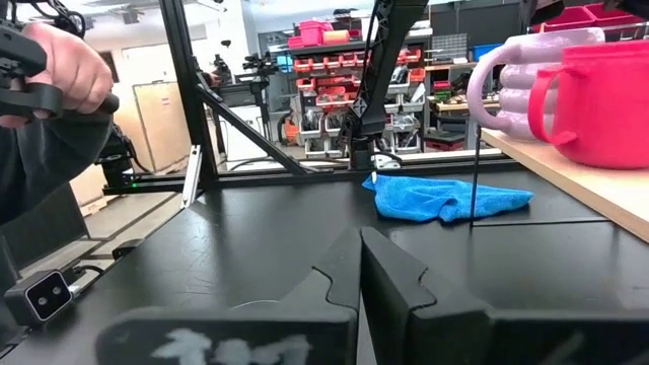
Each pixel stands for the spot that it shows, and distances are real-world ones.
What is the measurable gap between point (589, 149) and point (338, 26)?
2.675m

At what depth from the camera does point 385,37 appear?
54.3 centimetres

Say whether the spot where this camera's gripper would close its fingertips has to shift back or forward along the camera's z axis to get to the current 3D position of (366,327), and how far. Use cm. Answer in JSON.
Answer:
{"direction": "forward", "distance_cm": 20.4}

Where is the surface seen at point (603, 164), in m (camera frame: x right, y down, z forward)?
(0.214, -0.014, 0.248)

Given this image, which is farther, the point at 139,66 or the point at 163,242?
the point at 139,66

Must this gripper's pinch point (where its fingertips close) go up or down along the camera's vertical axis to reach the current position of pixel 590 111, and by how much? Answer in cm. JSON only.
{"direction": "up", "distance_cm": 7.2}

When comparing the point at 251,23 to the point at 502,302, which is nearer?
the point at 502,302

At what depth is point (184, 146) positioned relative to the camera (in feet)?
12.855

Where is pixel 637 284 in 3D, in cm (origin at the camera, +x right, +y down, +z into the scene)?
(32.4, 10.6, 33.6)

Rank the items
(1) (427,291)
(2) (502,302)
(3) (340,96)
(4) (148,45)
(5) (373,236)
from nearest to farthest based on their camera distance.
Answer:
(1) (427,291), (5) (373,236), (2) (502,302), (3) (340,96), (4) (148,45)

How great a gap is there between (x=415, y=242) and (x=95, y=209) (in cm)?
361.0

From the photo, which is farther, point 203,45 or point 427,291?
point 203,45

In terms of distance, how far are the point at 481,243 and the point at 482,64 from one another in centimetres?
23.6

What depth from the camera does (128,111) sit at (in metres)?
3.543

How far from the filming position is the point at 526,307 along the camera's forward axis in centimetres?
31.9

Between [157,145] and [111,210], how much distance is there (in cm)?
86.9

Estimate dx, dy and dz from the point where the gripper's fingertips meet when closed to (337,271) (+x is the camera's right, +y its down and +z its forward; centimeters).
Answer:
(-0.8, 0.1, -3.8)

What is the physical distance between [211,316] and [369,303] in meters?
0.060

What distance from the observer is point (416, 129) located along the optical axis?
2.338 meters

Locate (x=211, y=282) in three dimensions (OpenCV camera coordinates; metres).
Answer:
(-0.145, 0.126, 0.410)

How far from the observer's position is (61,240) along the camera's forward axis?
2.503 metres

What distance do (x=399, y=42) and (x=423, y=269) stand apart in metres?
0.561

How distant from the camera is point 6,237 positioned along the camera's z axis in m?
2.148

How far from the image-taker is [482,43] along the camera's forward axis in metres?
3.742

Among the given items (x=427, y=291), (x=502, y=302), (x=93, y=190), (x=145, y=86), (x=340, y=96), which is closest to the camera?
(x=427, y=291)

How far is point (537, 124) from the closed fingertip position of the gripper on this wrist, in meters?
0.227

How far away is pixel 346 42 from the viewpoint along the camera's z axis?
2408mm
